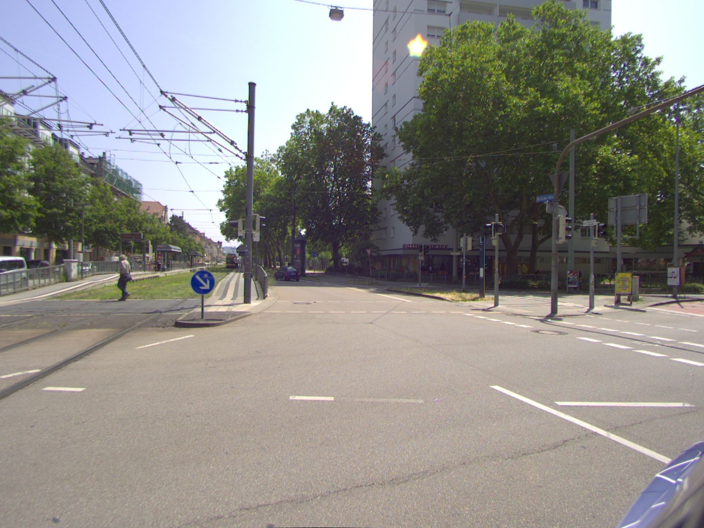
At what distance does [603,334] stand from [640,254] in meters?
51.5

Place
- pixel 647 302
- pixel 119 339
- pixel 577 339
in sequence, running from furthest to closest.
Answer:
pixel 647 302 > pixel 577 339 > pixel 119 339

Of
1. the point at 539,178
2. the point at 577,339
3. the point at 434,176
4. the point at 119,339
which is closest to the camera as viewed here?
the point at 119,339

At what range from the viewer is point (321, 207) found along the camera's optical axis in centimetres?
5527

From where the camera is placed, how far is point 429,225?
1664 inches

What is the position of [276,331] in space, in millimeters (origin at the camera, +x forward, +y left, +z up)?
(9412, 1642, -1399)

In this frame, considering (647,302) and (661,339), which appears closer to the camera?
(661,339)

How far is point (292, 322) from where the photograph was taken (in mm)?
10886

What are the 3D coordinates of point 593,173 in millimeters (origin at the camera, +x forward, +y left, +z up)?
(28526, -15022, 5472)

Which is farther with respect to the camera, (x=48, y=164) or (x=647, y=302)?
(x=48, y=164)

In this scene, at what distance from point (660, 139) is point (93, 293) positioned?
35.9 metres

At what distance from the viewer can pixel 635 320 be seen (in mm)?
13288

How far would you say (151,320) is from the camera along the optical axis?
10835mm

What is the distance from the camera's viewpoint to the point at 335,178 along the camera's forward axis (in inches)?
2275

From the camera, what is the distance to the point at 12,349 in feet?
23.1

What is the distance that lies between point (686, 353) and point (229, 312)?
10011 millimetres

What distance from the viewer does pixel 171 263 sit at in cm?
5852

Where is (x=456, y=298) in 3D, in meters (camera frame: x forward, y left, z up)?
(19.73, -4.56, -1.49)

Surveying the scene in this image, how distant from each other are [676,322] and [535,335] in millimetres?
6597

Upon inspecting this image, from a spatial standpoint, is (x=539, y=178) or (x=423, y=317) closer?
(x=423, y=317)

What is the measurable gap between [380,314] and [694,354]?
7.20 metres

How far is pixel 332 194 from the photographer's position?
180 feet

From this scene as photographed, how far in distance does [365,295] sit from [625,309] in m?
10.4
